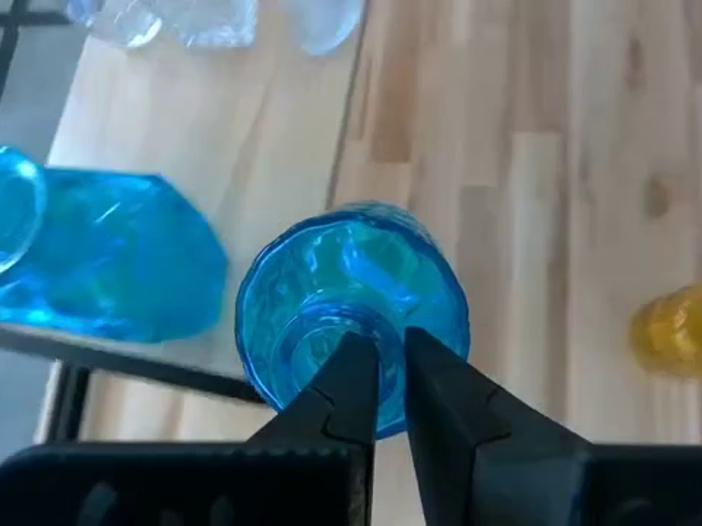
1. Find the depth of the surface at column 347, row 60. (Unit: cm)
28.3 centimeters
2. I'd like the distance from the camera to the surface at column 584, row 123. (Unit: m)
0.395 meters
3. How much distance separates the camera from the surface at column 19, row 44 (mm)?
1726 millimeters
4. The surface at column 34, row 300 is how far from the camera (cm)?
17.1 centimeters
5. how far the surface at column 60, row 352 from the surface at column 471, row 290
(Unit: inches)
11.2 inches
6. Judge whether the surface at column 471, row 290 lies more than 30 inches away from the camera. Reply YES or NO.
NO
